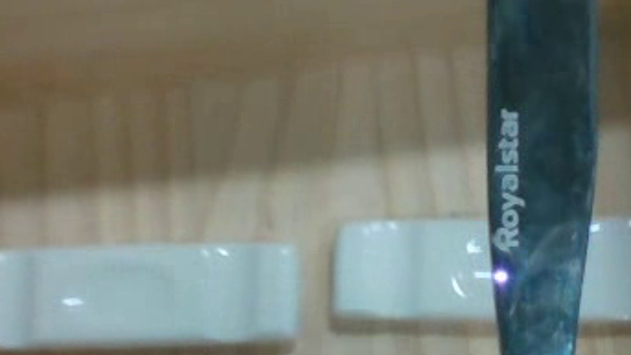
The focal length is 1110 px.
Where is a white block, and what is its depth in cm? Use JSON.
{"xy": [160, 293], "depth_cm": 36.4}
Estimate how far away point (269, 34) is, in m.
0.358
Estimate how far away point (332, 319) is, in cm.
36.0
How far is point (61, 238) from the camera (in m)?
0.377
